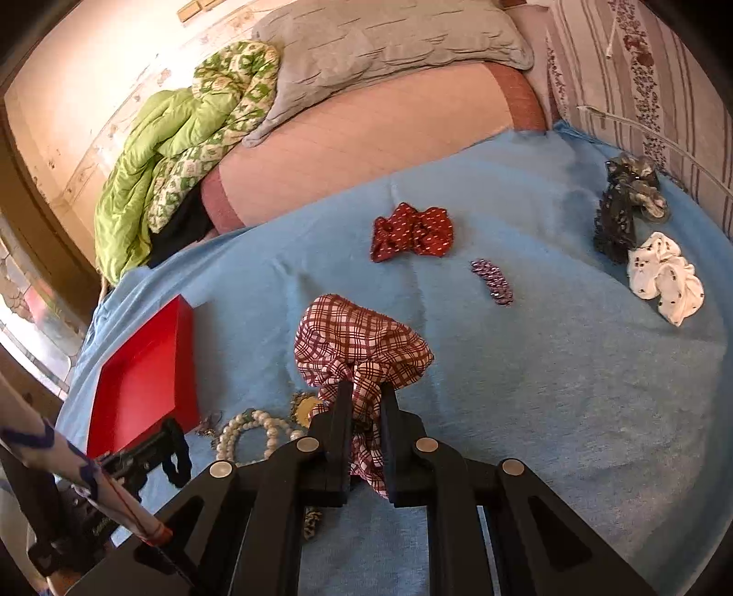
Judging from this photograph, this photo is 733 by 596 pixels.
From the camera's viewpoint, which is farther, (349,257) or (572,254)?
(349,257)

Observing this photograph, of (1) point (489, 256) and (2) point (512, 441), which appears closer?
(2) point (512, 441)

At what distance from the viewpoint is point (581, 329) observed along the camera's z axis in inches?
6.39

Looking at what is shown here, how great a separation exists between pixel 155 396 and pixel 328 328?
0.322 m

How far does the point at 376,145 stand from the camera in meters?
0.472

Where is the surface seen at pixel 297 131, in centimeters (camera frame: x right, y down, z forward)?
(-12.9, -37.2, 46.8)

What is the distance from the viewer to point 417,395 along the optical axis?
0.188 metres

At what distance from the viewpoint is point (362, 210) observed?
0.404 meters

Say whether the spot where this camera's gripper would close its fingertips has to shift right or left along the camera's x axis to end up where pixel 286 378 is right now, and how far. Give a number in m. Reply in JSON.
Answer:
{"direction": "left", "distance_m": 0.069}

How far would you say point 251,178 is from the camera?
514 mm

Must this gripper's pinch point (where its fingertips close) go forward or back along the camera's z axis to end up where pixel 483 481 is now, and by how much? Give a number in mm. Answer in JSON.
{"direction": "back", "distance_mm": 68}

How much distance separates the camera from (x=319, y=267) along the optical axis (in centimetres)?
33.6

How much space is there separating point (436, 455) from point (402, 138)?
0.551 meters

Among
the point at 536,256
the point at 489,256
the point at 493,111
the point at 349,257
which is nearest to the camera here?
the point at 536,256

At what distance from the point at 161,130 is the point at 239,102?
23.4 cm

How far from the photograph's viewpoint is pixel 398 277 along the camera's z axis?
0.275 m

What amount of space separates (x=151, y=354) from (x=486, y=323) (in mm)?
470

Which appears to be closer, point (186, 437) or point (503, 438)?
point (503, 438)

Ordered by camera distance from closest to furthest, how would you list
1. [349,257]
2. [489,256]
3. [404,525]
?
[404,525]
[489,256]
[349,257]

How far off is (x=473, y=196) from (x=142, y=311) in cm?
66.9

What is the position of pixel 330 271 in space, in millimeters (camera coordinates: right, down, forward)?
(-36, -52, 323)

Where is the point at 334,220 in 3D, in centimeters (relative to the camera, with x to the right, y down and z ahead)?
(-4.2, -14.7, 41.4)

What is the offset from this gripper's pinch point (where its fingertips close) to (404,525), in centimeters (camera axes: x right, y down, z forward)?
(2.4, 8.5, 0.0)

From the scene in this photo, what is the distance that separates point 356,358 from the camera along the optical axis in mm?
122

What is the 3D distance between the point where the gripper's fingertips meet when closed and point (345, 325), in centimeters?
3.3

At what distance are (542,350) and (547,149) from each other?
15.95 inches

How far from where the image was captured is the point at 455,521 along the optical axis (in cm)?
4.5
